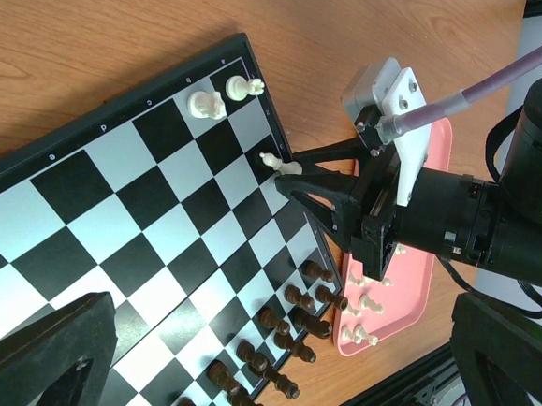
> How far off are the gripper fingertips from the board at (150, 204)? Answer in a sentence.
I estimate 167 mm.
